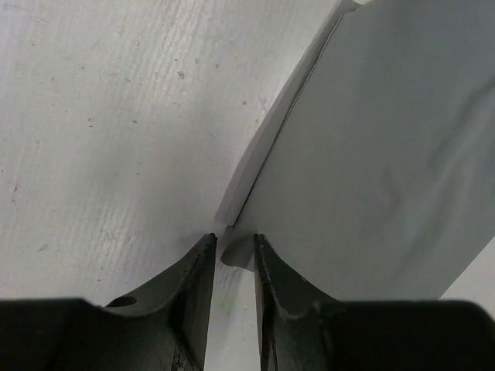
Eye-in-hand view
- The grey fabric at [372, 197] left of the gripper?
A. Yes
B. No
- B.
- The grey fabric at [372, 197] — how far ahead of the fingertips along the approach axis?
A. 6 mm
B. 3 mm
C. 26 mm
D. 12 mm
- C.
